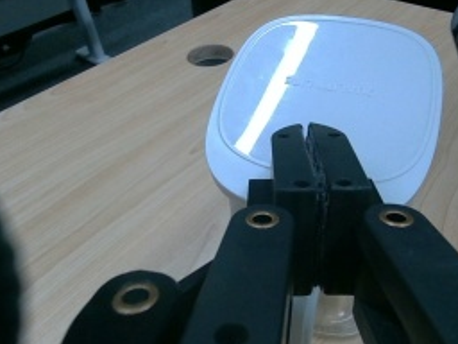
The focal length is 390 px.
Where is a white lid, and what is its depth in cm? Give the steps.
Pixel: (342, 72)
Opposite edges: (214, 104), (438, 111)
Span in pixels = √((438 - 214)² + (111 - 104)²) = 224 px
Actual span ≈ 7.1 cm
Depth = focal length · actual span / span in pixels = 390 · 7.1 / 224 = 12.4 cm
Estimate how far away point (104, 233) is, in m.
0.25
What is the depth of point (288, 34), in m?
0.15
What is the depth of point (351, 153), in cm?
9.7
